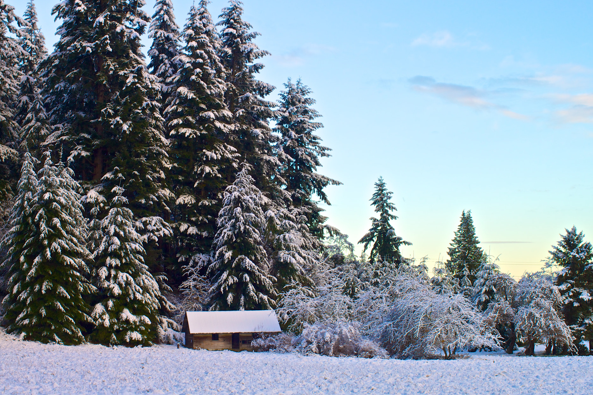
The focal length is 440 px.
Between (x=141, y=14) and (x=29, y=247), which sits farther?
(x=141, y=14)

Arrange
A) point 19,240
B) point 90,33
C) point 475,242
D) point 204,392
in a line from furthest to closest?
point 475,242, point 90,33, point 19,240, point 204,392

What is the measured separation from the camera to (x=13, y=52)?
3063 centimetres

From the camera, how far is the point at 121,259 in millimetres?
24009

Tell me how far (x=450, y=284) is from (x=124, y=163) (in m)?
24.6

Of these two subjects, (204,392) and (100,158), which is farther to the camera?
(100,158)

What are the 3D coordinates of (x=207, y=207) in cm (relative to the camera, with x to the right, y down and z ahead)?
(-648, 75, 3218)

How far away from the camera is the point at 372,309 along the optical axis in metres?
27.3

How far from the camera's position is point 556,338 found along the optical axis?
2924 centimetres

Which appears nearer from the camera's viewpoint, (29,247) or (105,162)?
(29,247)

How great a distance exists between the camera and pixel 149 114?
2996 centimetres

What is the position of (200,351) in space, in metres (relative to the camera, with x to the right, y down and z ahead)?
(-4.94, 7.97, 22.85)

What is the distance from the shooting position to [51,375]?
42.8 ft

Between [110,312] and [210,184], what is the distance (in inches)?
460

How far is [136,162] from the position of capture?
2716 centimetres

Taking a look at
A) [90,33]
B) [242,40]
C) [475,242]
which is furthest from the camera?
[475,242]

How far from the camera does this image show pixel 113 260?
926 inches

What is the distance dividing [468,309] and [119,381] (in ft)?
61.4

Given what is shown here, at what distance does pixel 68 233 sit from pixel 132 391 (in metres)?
14.5

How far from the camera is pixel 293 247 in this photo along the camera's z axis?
30219 millimetres

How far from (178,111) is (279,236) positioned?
11734 millimetres

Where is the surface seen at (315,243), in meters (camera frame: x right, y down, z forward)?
(1.51, 3.74, 36.08)

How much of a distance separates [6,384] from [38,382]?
732mm
